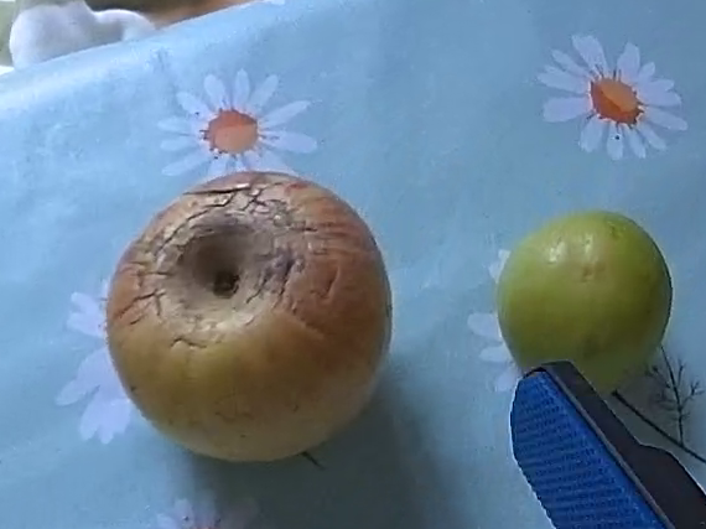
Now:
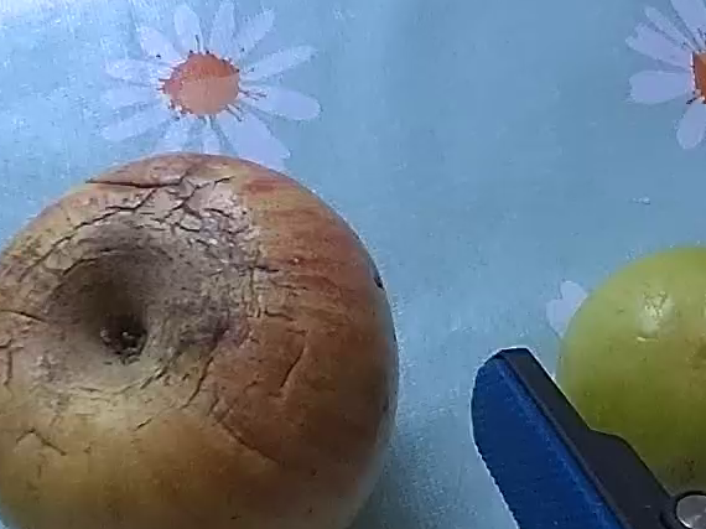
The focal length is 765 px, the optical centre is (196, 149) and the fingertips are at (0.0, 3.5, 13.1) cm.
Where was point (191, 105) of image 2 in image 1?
[225, 147]
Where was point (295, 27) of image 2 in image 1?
[294, 86]
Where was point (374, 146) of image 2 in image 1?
[359, 165]
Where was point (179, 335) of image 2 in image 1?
[264, 270]
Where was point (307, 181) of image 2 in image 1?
[323, 184]
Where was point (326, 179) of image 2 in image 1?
[327, 191]
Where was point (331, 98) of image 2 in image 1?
[325, 135]
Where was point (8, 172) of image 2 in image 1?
[97, 202]
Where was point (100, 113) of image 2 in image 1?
[161, 156]
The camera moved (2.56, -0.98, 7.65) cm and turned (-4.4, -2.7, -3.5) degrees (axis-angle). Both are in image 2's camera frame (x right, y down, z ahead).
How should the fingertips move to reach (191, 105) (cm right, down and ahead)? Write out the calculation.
Match in image 1: (225, 147)
Lens distortion: small
With the camera's turn undone = (225, 147) rotated by (4.4, 2.7, 3.5) degrees = (263, 91)
Disparity in x = 263 - 191 = 72 px
Pixels from centre = 263 - 196 = 67 px
Depth = (focal length * move right - pixels from centre * move ahead) / disparity = (765 * 2.56 - 67 * 7.65) / 72 = (1958.4 - 512.55) / 72 = 1445.85 / 72 = 20.1 cm
Right of the camera = (x - centre x) * depth / focal length = (191 - 196) * 20.1 / 765 = -0.1 cm
Down from the camera = (y - centre y) * depth / focal length = (105 - 149) * 20.1 / 765 = -1.2 cm
From the fingertips = (right, down, depth) - fingertips = (-0.1, -1.2, 20.1) - (0.0, 3.5, 13.1) = (-0.1, -4.7, 7.0) cm
Between the fingers? no
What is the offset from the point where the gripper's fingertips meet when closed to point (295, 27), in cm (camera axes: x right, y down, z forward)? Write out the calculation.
Match in image 1: (294, 86)
Lens distortion: small
With the camera's turn undone = (294, 86) rotated by (4.4, 2.7, 3.5) degrees = (338, 33)
Disparity in x = 338 - 295 = 43 px
Pixels from centre = 338 - 196 = 142 px
Depth = (focal length * move right - pixels from centre * move ahead) / disparity = (765 * 2.56 - 142 * 7.65) / 43 = (1958.4 - 1086.3) / 43 = 872.1 / 43 = 20.3 cm
Right of the camera = (x - centre x) * depth / focal length = (295 - 196) * 20.3 / 765 = 2.6 cm
Down from the camera = (y - centre y) * depth / focal length = (27 - 149) * 20.3 / 765 = -3.2 cm
From the fingertips = (right, down, depth) - fingertips = (2.6, -3.2, 20.3) - (0.0, 3.5, 13.1) = (2.6, -6.7, 7.2) cm
Between the fingers? no
